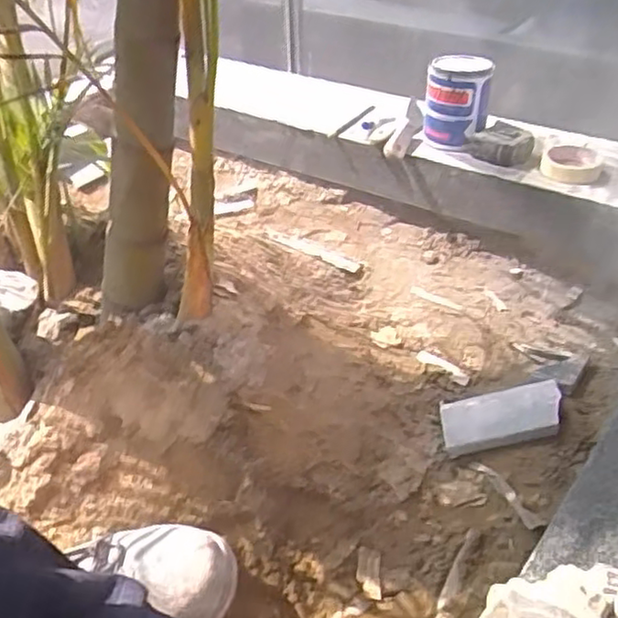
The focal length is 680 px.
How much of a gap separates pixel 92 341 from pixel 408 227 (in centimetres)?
64.9

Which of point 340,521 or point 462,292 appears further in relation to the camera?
point 462,292

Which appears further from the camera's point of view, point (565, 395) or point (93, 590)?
point (565, 395)

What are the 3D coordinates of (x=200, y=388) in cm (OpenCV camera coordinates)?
(-11.4, 8.4, 72.6)

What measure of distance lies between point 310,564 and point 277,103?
111.8cm

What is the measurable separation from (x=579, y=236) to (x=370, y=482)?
1.631ft

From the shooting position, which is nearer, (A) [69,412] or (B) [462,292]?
(A) [69,412]

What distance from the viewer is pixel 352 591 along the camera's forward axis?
679 mm

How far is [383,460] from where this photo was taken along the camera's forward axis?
0.81 metres

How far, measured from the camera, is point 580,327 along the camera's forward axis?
103.0cm

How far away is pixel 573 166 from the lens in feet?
3.46

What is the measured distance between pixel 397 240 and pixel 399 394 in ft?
1.21

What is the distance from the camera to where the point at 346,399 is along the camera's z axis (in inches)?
33.89

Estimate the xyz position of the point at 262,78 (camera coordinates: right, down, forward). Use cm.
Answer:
(-10.4, -51.5, 151.9)

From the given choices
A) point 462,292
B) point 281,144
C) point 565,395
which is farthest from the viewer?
point 281,144

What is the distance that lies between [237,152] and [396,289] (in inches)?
18.44

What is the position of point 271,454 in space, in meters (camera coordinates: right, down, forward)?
(-0.040, 0.155, 0.731)

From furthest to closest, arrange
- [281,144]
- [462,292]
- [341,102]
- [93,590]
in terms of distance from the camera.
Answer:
[341,102]
[281,144]
[462,292]
[93,590]

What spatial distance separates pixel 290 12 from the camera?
6.766 feet

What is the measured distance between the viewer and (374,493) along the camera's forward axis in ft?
2.52

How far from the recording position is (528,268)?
1.13 metres

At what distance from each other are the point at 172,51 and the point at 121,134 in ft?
0.30

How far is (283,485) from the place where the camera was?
0.72m
